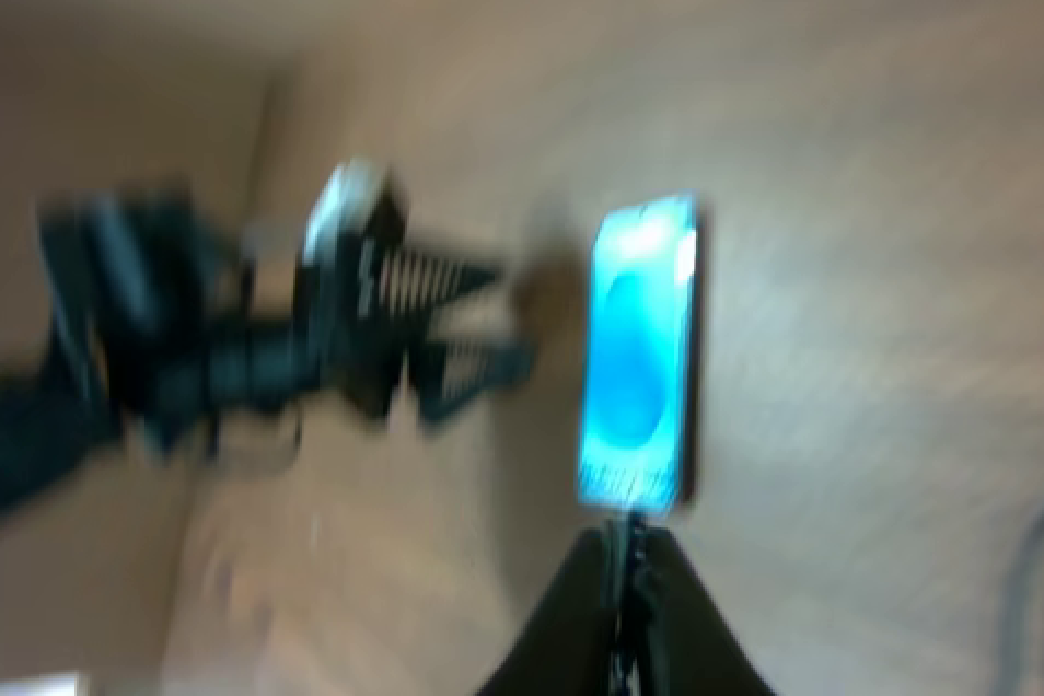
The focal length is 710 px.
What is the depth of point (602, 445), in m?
0.353
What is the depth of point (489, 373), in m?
0.411
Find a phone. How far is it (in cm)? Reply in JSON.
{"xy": [642, 335], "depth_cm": 34.7}
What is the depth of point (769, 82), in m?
0.331
